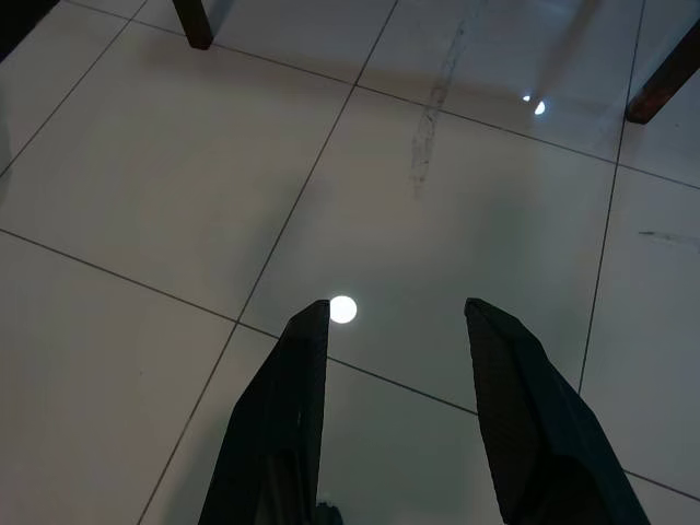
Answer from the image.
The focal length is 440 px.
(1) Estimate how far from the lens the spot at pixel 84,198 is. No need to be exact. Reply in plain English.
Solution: In camera coordinates, the spot at pixel 84,198 has a depth of 34 inches.
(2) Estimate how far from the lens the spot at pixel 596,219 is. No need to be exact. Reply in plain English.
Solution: In camera coordinates, the spot at pixel 596,219 has a depth of 33 inches.
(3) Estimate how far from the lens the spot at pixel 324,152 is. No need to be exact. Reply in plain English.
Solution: In camera coordinates, the spot at pixel 324,152 has a depth of 35 inches.
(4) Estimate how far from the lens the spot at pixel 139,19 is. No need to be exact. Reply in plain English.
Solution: In camera coordinates, the spot at pixel 139,19 has a depth of 41 inches.
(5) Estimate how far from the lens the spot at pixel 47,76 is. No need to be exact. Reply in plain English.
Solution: In camera coordinates, the spot at pixel 47,76 has a depth of 38 inches.
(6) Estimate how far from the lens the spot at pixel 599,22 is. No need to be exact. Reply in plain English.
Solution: In camera coordinates, the spot at pixel 599,22 has a depth of 40 inches.
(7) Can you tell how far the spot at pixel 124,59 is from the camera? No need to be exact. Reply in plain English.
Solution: The scene depth at the spot at pixel 124,59 is 39 inches.
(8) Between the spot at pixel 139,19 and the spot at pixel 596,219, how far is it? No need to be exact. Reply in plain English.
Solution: From the spot at pixel 596,219 to the spot at pixel 139,19 it is 42 inches.
